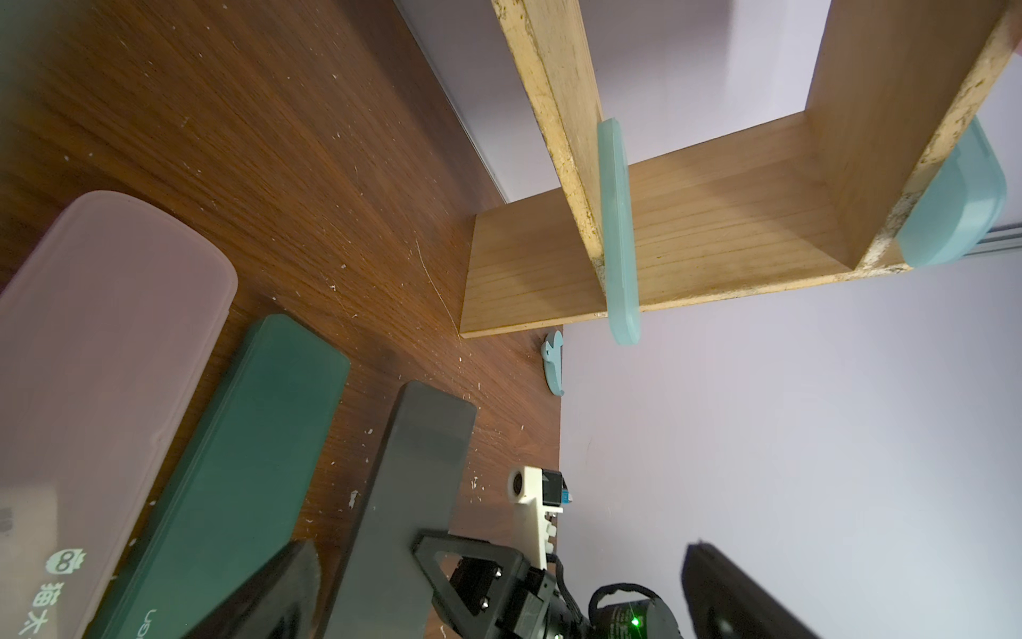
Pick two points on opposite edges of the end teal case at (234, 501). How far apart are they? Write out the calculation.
True span ≈ 7.5 cm
Endpoints: (175, 470), (291, 532)
Span in the image = √((291 - 175)² + (532 - 470)²) = 132 px
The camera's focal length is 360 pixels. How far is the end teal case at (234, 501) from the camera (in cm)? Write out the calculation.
Depth = focal length × true span / span in the image = 360 × 7.5 / 132 = 20.5 cm
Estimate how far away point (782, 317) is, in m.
0.77
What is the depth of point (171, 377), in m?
0.19
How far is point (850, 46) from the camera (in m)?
0.29
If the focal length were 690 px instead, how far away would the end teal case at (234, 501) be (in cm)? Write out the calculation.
Depth = focal length × true span / span in the image = 690 × 7.5 / 132 = 39.2 cm
